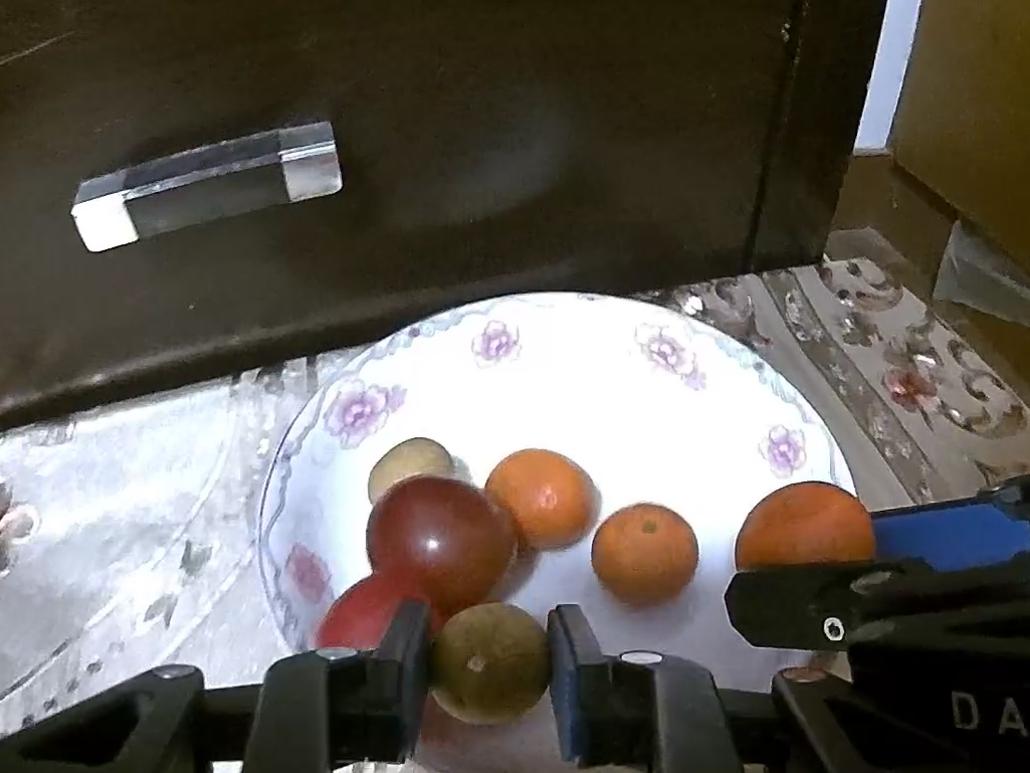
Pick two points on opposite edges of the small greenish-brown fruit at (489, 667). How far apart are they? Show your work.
Actual span ~ 2.3 cm
Endpoints: (488, 725), (492, 603)
Apparent span = sqrt((492 - 488)**2 + (725 - 603)**2) = 122 px
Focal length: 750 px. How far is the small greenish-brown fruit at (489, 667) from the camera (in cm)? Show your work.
Distance = focal length * actual span / apparent span = 750 * 2.3 / 122 = 14.1 cm
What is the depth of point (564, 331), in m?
0.273
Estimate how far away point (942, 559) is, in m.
0.146
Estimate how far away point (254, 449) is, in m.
0.267
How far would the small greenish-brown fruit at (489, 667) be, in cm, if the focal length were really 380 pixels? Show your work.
Distance = focal length * actual span / apparent span = 380 * 2.3 / 122 = 7.2 cm
